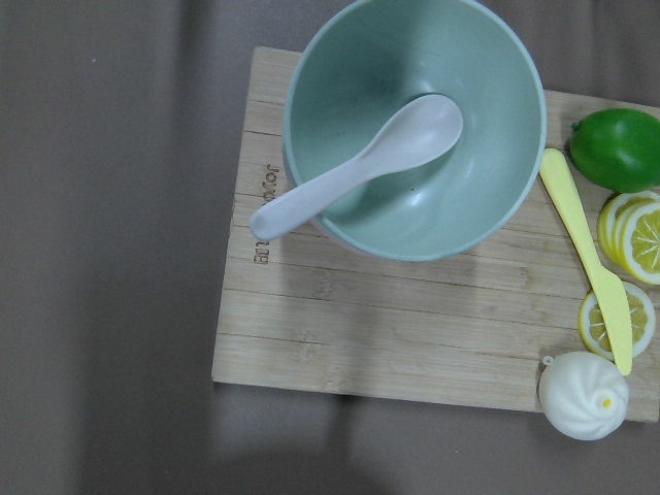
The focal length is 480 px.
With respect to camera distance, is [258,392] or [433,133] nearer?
[433,133]

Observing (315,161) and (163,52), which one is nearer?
(315,161)

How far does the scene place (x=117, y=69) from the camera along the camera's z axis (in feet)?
1.125

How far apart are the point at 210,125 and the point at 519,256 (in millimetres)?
246

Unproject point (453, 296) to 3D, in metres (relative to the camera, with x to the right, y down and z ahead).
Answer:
(0.089, 0.037, 0.347)

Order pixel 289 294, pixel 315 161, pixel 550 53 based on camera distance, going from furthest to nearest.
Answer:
pixel 550 53
pixel 289 294
pixel 315 161

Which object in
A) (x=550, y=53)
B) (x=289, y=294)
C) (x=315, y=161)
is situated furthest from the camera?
(x=550, y=53)

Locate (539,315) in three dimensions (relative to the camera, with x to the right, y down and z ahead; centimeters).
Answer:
(15.4, 5.1, 35.2)

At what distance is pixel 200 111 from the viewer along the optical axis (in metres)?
0.346

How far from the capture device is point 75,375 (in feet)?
1.080

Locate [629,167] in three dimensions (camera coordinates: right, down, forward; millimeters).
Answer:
(201, -53, 320)

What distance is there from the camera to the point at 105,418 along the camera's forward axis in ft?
1.081

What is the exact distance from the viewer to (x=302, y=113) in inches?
9.80

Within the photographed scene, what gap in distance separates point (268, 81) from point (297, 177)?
0.135 m

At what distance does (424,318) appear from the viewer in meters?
0.344

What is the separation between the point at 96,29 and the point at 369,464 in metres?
0.370

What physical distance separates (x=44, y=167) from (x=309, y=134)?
0.204m

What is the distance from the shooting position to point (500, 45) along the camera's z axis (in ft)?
0.814

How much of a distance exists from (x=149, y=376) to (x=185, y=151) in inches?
6.37

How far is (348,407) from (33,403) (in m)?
0.217

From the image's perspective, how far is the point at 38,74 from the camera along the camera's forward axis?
0.338 meters

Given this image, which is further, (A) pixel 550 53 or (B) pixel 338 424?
(A) pixel 550 53

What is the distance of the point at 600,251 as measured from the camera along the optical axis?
35.7 cm
